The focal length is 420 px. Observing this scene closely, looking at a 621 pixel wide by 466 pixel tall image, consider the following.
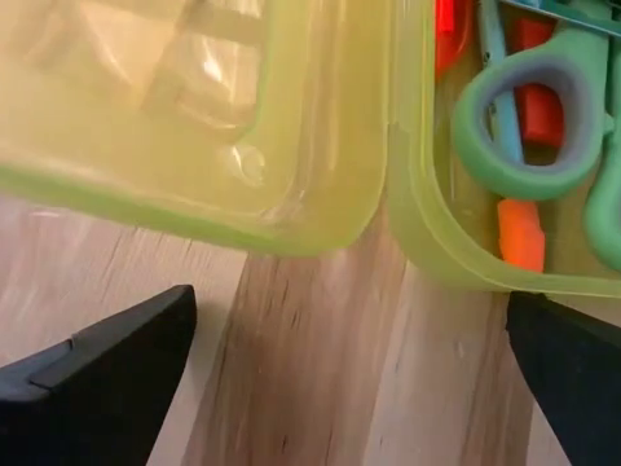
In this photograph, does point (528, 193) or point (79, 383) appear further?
point (528, 193)

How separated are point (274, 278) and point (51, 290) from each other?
0.059 metres

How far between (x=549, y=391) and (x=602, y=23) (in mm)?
95

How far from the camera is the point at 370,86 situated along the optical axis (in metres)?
0.126

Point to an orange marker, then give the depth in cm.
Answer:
(524,225), 11.2 cm

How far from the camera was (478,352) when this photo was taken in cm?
11.8

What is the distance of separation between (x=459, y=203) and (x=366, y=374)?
2.27 inches

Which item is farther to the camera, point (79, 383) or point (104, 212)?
point (104, 212)

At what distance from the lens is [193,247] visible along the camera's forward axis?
0.118 meters

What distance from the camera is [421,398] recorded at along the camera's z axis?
0.114 m

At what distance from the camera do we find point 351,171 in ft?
0.407

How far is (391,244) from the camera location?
124mm

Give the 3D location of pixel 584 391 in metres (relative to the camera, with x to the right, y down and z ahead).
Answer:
(0.053, 0.031, 0.079)

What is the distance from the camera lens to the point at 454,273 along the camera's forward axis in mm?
108

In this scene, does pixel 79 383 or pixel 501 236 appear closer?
pixel 79 383

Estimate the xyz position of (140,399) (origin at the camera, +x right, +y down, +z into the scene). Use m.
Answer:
(-0.033, 0.032, 0.080)

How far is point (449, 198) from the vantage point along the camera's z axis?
12.7 centimetres

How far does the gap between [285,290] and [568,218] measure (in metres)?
0.091
